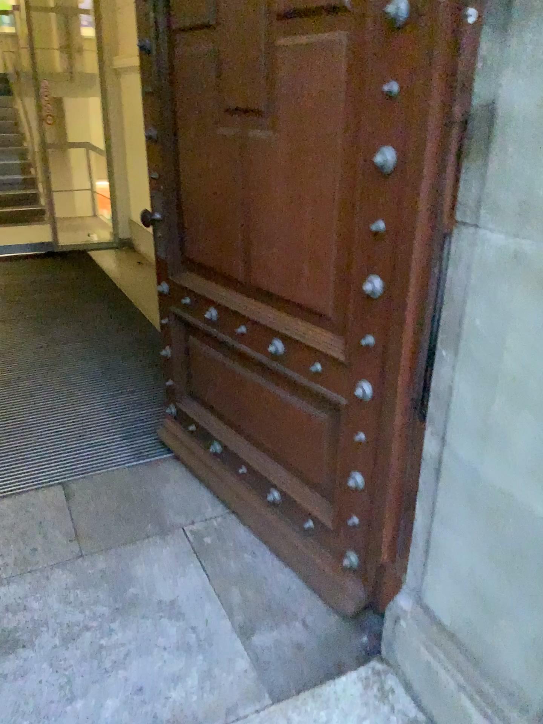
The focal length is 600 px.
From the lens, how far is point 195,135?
2098mm

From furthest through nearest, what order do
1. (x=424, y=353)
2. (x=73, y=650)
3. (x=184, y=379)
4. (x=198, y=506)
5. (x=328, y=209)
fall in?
(x=184, y=379), (x=198, y=506), (x=73, y=650), (x=328, y=209), (x=424, y=353)

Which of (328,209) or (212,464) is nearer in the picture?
(328,209)

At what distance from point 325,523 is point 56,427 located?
5.27 feet

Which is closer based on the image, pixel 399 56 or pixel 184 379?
pixel 399 56

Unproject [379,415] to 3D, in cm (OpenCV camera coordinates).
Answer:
(30, 17, 164)

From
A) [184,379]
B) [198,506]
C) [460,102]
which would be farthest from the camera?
[184,379]

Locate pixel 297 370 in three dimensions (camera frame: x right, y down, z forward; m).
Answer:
(0.08, 0.05, 1.90)

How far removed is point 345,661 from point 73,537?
1.08 m

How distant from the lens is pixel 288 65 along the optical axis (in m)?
1.63

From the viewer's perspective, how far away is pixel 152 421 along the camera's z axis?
3.04m

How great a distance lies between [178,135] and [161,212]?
0.30 m

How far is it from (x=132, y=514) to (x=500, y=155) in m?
1.86

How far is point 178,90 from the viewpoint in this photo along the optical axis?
6.97ft

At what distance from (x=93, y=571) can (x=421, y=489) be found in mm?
1188

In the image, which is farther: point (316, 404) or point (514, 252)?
point (316, 404)

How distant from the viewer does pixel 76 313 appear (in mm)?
4527

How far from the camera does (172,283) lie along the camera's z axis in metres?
2.44

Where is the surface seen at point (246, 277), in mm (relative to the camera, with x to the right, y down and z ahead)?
(-83, -262, 2045)

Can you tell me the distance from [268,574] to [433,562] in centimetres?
71

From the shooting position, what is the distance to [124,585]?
2004mm

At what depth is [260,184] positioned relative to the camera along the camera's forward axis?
1847 millimetres

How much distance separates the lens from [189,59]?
2025 millimetres
